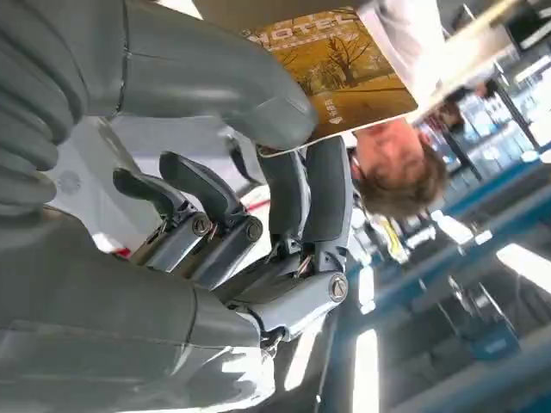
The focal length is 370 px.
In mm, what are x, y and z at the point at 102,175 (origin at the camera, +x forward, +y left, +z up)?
(1544, 681, 124)

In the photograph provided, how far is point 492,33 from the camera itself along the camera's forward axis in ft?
8.115

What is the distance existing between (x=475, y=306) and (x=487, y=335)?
0.551 feet

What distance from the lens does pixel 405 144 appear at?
852mm

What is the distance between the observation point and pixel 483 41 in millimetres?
2513

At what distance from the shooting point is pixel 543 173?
3736 millimetres

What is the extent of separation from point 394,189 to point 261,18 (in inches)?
24.94

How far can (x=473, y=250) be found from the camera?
3357mm

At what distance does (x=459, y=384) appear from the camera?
2196mm

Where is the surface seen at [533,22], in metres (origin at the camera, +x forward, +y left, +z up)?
(2.381, -1.770, 1.267)

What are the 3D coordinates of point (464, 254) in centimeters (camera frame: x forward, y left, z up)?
(336.8, -179.7, -45.5)

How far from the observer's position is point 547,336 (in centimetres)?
203.2

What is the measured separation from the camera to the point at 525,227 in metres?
3.308

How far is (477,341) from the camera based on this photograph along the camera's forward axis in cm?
198.1
